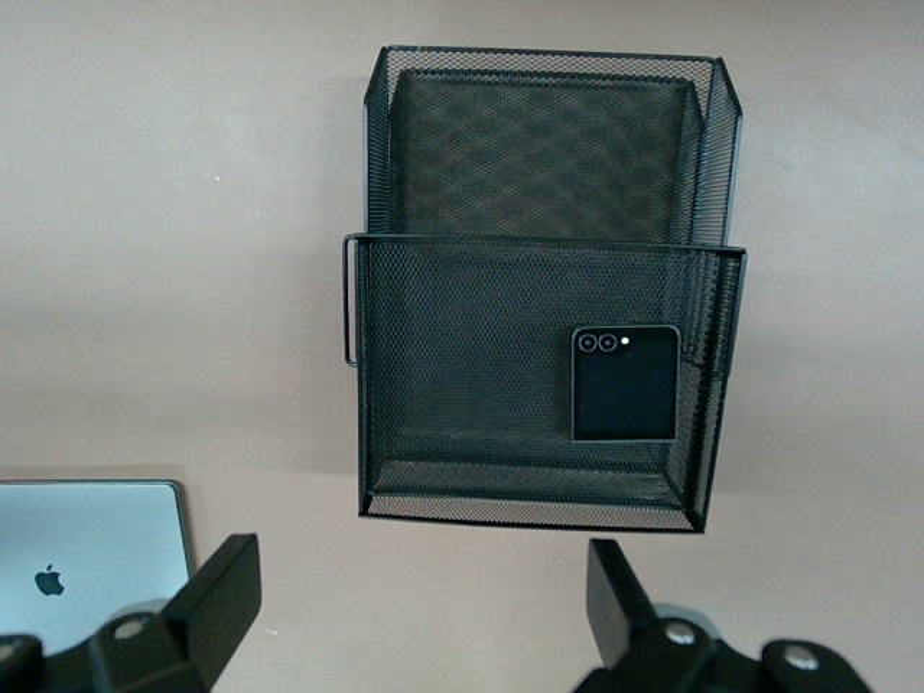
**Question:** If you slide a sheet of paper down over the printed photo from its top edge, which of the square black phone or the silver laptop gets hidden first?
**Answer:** The square black phone.

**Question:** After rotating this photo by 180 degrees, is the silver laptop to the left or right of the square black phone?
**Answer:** Right.

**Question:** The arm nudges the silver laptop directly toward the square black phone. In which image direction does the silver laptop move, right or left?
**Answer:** Right.

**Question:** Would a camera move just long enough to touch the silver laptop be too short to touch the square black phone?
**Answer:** No.

